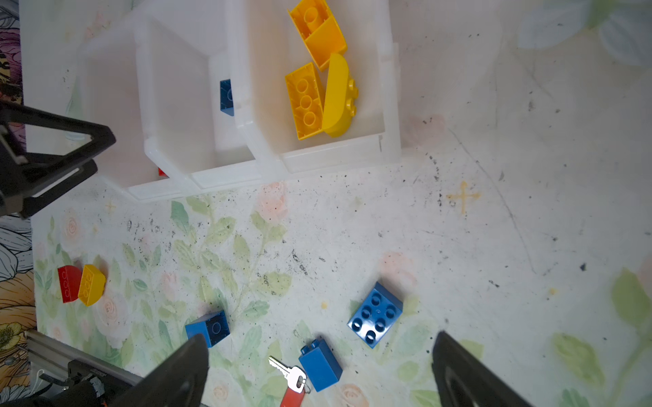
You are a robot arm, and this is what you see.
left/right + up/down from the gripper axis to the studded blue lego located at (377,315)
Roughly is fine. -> To line the gripper up with the studded blue lego located at (377,315) in its own frame, it should move 5 centimeters to the right and 9 centimeters down.
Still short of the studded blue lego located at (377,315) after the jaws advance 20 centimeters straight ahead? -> no
